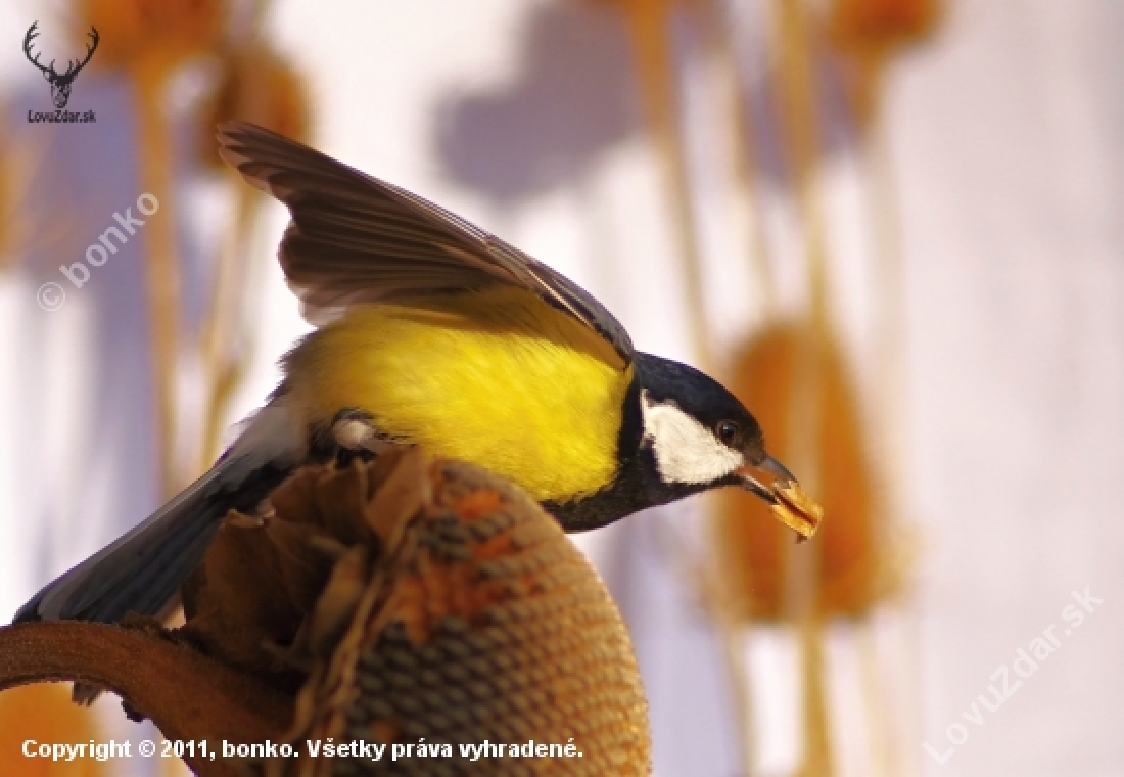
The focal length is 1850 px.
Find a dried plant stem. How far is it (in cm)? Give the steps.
Position in the image: (160, 270)
Edge pixels: (144, 70), (168, 495)
Size in pixels = sqrt((168 - 144)**2 + (495 - 70)**2) = 426 px
Physical size ~ 9.5 cm
Distance from the camera = focal length * physical size / size in pixels = 1850 * 9.5 / 426 = 41.3 cm
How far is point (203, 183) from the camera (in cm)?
43.1
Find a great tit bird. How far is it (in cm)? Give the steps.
Position in the image: (434, 381)
Edge pixels: (17, 614), (722, 387)
Size in pixels = sqrt((722 - 17)**2 + (614 - 387)**2) = 741 px
Physical size ~ 11.5 cm
Distance from the camera = focal length * physical size / size in pixels = 1850 * 11.5 / 741 = 28.7 cm
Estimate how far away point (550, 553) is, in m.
0.196
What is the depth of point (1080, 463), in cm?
53.2
